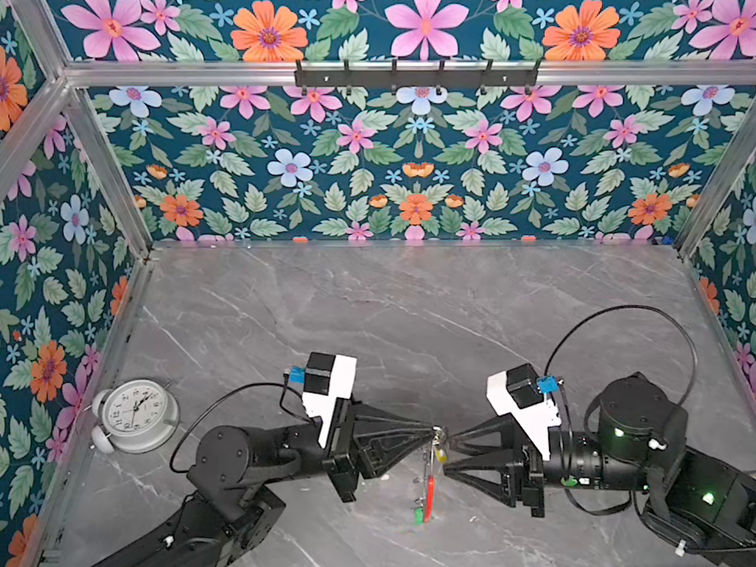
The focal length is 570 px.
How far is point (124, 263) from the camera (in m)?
1.221
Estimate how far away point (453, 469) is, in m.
0.591
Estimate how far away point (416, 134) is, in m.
1.067
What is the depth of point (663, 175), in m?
1.142
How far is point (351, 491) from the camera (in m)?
0.565
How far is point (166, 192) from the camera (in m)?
1.164
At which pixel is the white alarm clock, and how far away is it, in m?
(131, 416), 0.927 m
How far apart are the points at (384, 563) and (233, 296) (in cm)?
58.5
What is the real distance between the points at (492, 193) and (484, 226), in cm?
8.9
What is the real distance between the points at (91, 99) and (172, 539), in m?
0.809
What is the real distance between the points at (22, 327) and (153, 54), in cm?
48.8
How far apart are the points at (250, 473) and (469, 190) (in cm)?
80.4
